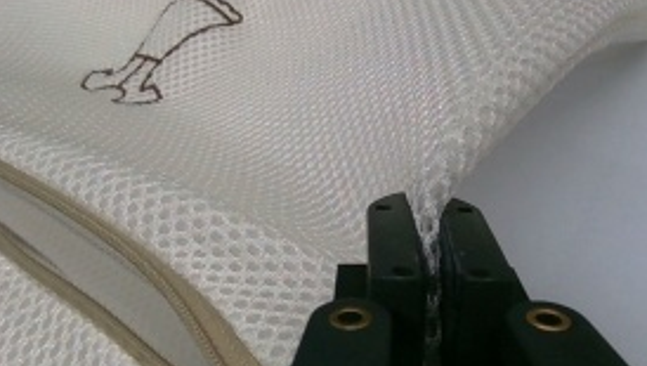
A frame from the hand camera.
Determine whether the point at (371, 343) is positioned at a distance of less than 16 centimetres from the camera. yes
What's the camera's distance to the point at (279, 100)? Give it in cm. 20.9 centimetres from the camera.
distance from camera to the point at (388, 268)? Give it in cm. 8.0 centimetres from the camera.
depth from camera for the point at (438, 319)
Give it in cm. The point at (438, 319) sits about 8.5 centimetres away.
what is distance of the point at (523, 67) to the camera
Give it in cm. Roughly 13.7 centimetres from the viewpoint.
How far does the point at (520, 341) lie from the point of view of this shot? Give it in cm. The camera is 6.3 centimetres from the point at (520, 341).
